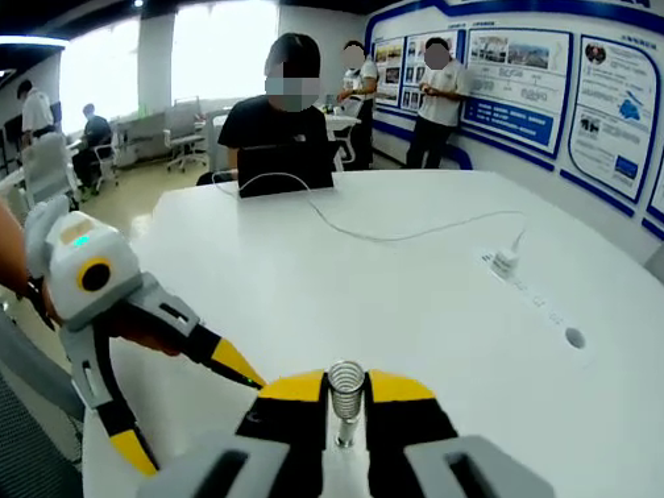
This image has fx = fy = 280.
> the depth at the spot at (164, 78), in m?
Maybe 3.215 metres.
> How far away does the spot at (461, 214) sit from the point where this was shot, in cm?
It's about 58.6 centimetres away.
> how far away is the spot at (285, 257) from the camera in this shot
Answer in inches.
Close to 16.3 inches.
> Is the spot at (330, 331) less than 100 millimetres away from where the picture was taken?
no
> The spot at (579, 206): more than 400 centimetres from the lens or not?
no
